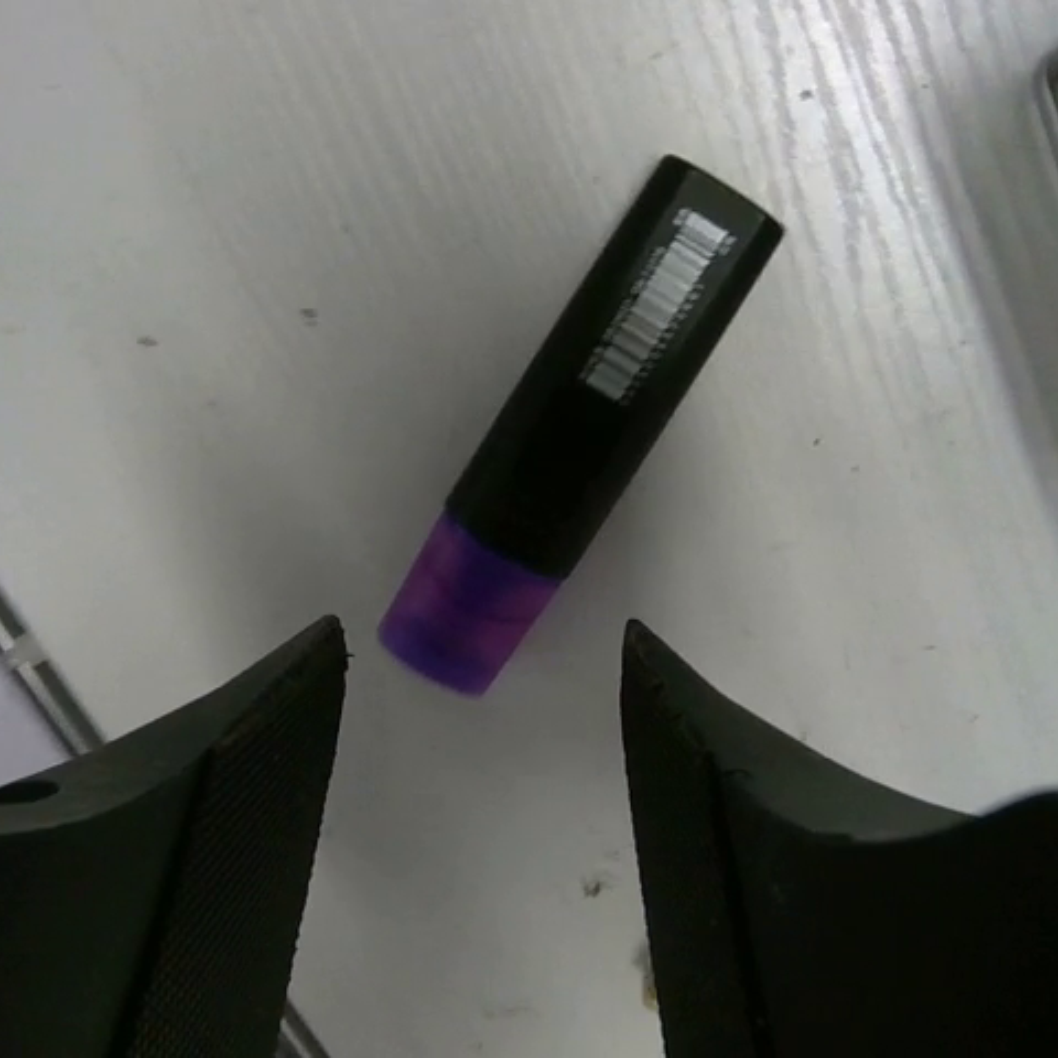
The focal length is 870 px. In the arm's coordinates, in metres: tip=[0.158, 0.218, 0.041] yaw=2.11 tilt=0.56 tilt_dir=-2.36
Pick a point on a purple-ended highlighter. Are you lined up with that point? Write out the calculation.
Purple-ended highlighter: pixel (627, 351)
Going straight down, the gripper lands at: (494, 604)
Error right in the image ~ 0.022 m
Error up in the image ~ 0.047 m
Image right, in the arm's axes = (cos(yaw), sin(yaw)) = (cos(2.11), sin(2.11)) = (-0.513, 0.858)
Image up, in the arm's axes = (-sin(yaw), cos(yaw)) = (-0.858, -0.513)
Move = error right * image right + error up * image up = 0.022 * (-0.513, 0.858) + 0.047 * (-0.858, -0.513) = (-0.052, -0.005) m
New position = tip + move = (0.158, 0.218) + (-0.052, -0.005) = (0.106, 0.213) m
Distance to move = sqrt((-0.052)**2 + (-0.005)**2) = 0.052 m
Lined up (within 0.02 m)? 0.052 >= 0.02, so no
